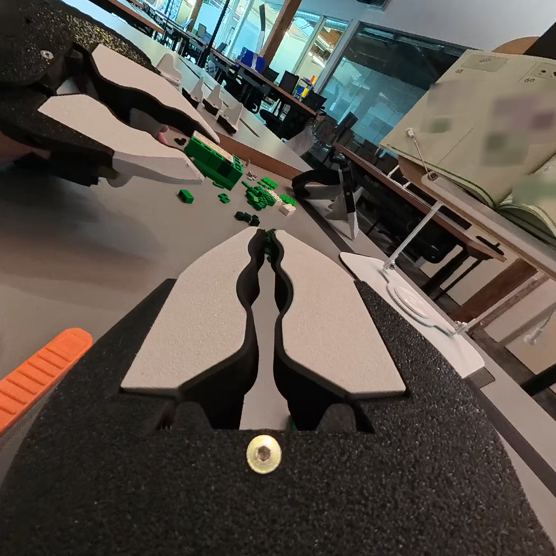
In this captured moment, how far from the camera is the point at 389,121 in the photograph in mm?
4429

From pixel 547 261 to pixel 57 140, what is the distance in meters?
0.457

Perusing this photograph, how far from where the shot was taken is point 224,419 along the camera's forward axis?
16.5cm

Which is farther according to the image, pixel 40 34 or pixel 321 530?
pixel 40 34

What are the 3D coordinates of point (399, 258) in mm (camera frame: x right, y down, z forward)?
(1388, -255, 3383)

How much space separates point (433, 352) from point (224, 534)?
58 mm

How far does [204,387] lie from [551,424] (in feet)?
1.805

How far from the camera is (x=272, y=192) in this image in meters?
0.487

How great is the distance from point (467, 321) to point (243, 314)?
2578 mm

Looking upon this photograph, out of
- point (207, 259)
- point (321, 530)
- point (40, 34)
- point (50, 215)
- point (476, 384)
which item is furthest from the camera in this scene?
point (476, 384)

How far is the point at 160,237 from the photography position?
0.248 m

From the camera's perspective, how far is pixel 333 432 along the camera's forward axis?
0.059 m

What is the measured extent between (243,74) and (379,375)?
4140 millimetres

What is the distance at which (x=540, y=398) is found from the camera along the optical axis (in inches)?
103.36

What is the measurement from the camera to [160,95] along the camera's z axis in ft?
0.586

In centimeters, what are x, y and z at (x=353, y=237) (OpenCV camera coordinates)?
(14.5, -8.4, 57.0)

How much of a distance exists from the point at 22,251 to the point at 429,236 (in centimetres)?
208.6

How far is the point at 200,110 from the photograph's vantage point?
1.855 feet

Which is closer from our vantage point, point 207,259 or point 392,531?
point 392,531

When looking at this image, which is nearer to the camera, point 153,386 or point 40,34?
point 153,386

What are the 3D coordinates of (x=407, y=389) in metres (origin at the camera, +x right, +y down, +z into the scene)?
(0.028, 0.024, 0.067)

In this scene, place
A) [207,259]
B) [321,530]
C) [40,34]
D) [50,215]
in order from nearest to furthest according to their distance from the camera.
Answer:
[321,530], [207,259], [40,34], [50,215]

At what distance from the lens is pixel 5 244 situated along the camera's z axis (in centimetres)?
16.3
